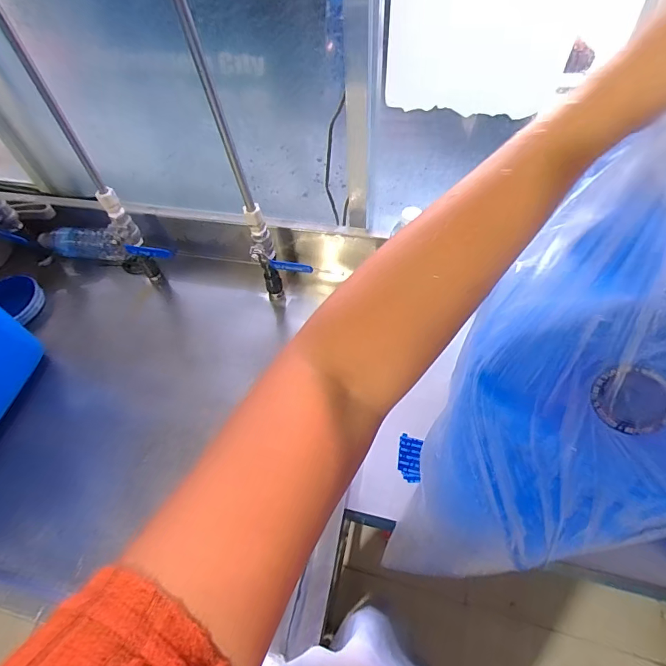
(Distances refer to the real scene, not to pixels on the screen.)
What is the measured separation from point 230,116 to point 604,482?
2.202 ft

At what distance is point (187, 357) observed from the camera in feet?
3.034

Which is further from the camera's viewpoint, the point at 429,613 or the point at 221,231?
the point at 429,613

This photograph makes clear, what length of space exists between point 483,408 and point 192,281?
0.726 m

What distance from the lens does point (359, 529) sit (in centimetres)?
135.8

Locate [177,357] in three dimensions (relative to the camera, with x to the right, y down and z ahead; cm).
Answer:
(-34.5, 5.3, 91.1)

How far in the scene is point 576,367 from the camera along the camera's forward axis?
253mm

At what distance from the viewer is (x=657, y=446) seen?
22.8 centimetres

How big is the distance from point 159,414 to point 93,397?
0.491 feet

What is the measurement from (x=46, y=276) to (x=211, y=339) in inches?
15.47

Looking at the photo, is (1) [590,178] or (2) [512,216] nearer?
(2) [512,216]

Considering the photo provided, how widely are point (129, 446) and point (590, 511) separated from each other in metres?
0.817

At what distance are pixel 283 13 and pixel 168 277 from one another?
51.1 centimetres

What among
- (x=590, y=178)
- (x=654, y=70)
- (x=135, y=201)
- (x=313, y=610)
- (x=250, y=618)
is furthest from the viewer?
(x=135, y=201)

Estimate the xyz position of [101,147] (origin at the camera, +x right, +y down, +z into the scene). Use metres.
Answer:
(-0.347, -0.278, 0.602)

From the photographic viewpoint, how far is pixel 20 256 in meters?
0.869

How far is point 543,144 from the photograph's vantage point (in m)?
0.224

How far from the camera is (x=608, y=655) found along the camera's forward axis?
1.186 m

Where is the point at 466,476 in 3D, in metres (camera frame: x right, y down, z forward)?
(0.117, 0.126, 0.376)

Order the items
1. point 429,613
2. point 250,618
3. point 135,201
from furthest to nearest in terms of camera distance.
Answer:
1. point 429,613
2. point 135,201
3. point 250,618

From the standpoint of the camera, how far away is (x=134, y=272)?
2.824 ft

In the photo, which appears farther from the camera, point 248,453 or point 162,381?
point 162,381

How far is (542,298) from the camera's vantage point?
27.3 centimetres
